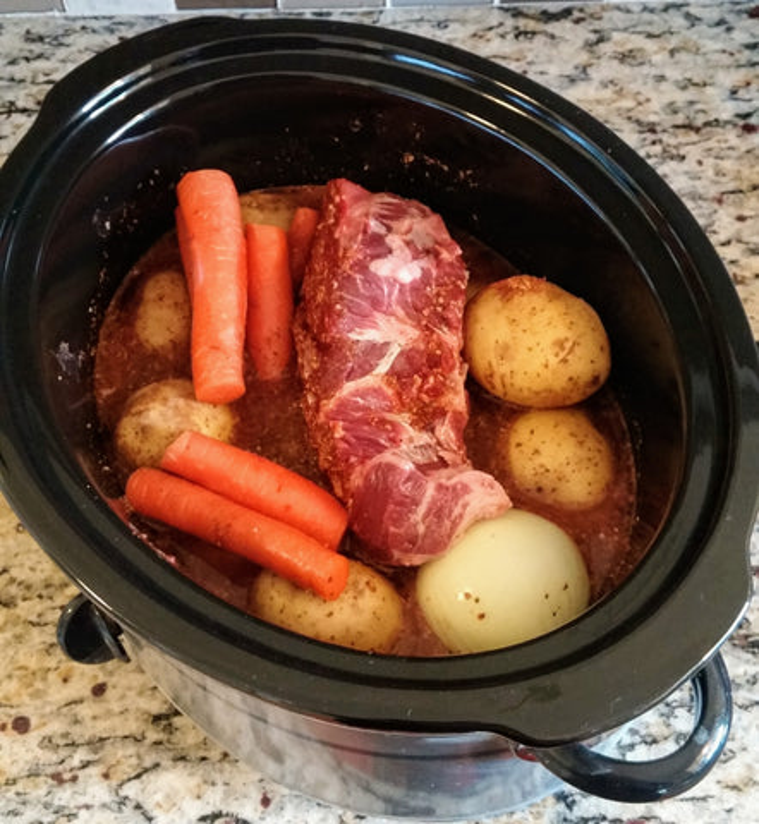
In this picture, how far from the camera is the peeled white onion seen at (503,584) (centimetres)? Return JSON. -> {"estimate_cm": 74.2}
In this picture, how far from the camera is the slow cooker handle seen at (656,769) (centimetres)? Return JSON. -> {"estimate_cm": 66.2}
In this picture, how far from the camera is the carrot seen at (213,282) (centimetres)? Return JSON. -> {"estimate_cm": 83.3}
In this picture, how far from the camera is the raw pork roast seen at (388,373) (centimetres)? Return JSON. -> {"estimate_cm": 80.8}
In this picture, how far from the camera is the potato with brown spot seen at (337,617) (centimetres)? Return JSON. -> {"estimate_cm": 73.7}
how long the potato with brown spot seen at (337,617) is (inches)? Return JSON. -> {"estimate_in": 2.9}
